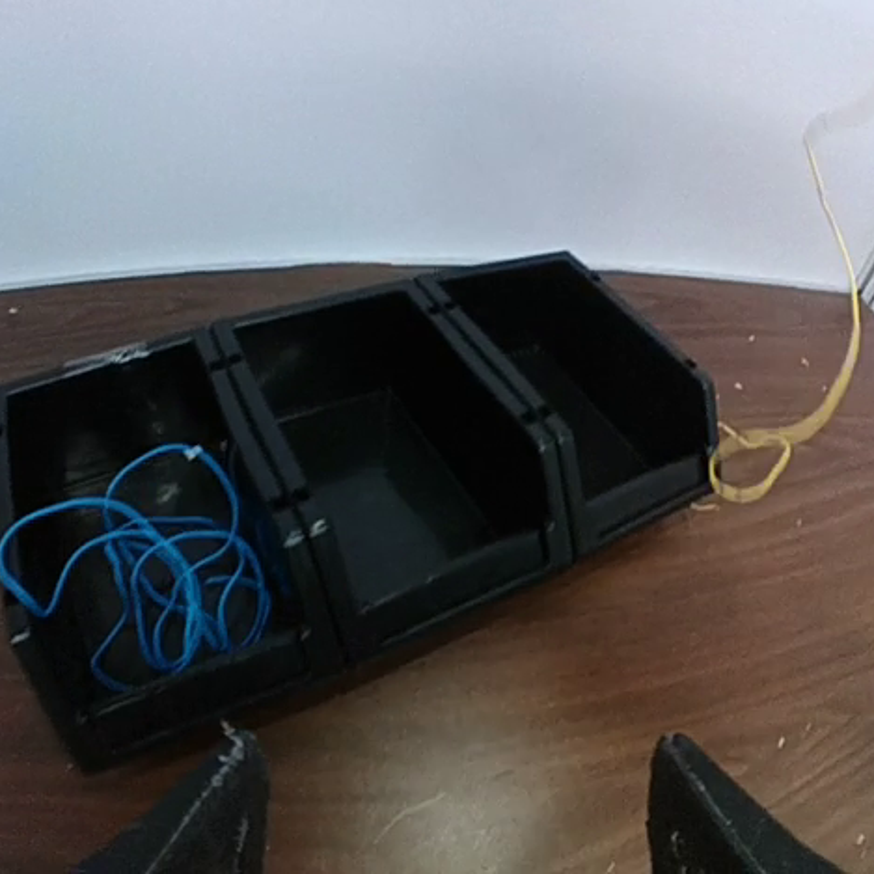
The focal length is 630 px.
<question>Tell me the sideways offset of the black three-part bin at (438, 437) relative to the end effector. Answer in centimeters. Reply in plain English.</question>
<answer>About 1.2 centimeters left.</answer>
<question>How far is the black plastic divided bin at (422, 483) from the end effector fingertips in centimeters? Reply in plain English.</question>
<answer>I'd put it at 26.5 centimeters.</answer>
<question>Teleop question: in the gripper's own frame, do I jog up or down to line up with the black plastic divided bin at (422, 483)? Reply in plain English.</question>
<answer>It's down.</answer>
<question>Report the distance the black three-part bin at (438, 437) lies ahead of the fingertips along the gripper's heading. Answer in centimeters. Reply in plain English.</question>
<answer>Still 27.1 centimeters.</answer>
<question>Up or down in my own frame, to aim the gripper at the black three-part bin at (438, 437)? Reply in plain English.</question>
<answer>You'd move down.</answer>
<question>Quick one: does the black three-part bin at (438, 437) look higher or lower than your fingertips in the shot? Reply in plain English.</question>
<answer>The black three-part bin at (438, 437) is higher in the shot.</answer>
